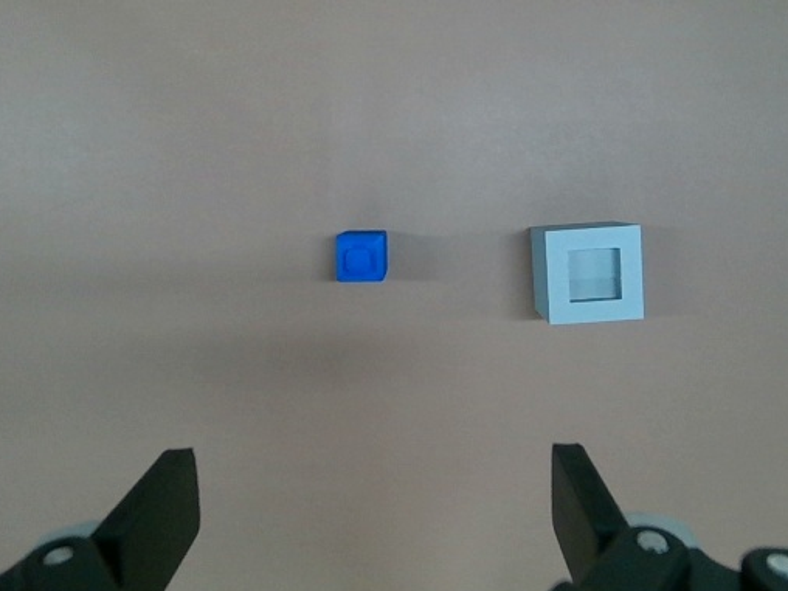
What direction, left or right, puts the gripper in line with the small bright-blue plastic block near (360, 250)?

left

How far does the hand need to go straight ahead to be even with the small bright-blue plastic block near (360, 250)? Report lengths in centimeters.

42.1 cm

